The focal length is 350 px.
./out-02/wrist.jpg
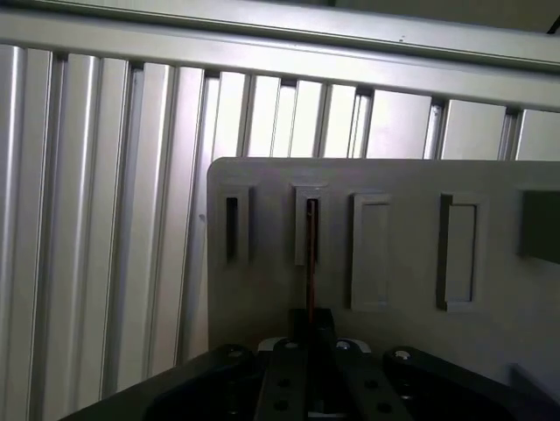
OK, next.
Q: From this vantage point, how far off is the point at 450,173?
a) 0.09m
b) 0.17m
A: b) 0.17m
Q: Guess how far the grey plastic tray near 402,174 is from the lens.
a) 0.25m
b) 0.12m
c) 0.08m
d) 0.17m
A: d) 0.17m
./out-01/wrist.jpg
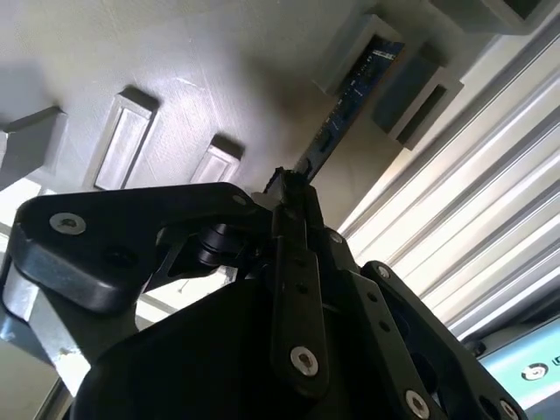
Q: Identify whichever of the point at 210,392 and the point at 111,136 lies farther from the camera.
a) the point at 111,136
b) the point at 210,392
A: a) the point at 111,136
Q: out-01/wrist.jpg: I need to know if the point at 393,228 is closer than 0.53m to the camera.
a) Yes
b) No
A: a) Yes
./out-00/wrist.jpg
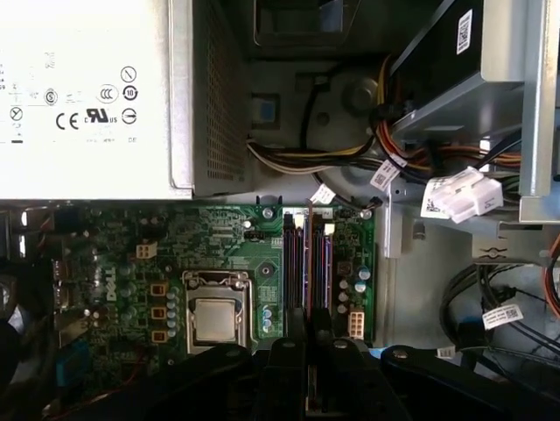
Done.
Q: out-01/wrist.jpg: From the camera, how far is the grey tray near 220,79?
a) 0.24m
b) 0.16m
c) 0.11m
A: b) 0.16m
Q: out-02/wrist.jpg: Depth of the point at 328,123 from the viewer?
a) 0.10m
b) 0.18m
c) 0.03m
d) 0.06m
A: b) 0.18m
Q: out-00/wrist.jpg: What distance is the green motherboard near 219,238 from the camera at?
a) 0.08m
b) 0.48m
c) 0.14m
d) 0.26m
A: d) 0.26m
